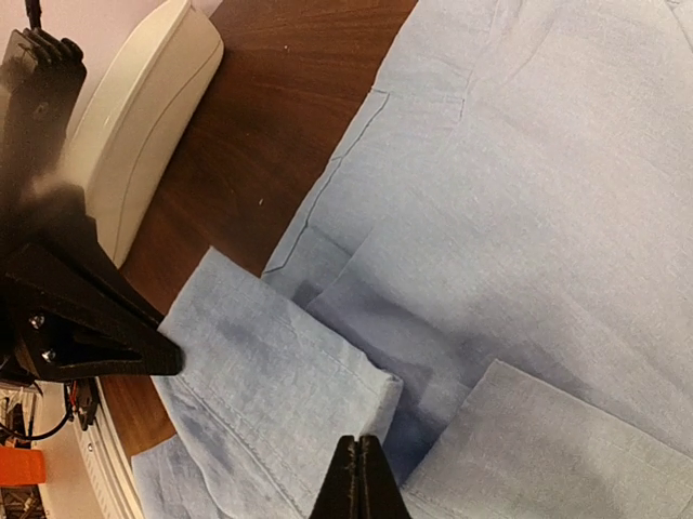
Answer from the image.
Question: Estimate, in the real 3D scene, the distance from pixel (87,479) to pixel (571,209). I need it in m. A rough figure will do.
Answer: 0.57 meters.

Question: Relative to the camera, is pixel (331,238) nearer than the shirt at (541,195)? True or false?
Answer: False.

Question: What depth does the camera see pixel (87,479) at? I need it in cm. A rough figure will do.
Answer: 33 centimeters.

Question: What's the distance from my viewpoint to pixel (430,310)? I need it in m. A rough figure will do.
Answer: 0.14 meters.

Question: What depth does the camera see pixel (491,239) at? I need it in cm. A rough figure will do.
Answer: 13 centimeters.

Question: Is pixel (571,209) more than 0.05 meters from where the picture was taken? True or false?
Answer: True.

